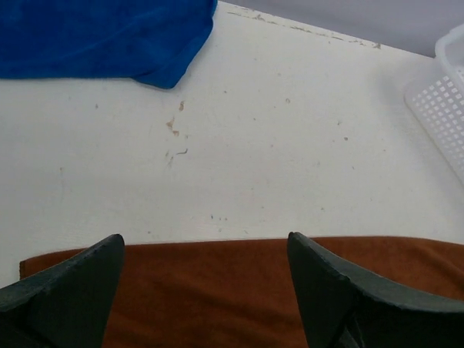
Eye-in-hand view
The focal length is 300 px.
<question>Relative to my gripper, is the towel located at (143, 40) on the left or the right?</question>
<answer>Left, no doubt.</answer>
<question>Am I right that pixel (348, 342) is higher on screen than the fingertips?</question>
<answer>No.</answer>
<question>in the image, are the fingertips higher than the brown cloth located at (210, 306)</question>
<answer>Yes.</answer>
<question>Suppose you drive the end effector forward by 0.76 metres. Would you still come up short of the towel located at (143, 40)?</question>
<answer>No.</answer>
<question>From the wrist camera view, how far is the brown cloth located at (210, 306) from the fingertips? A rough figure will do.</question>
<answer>It measures 22 centimetres.</answer>
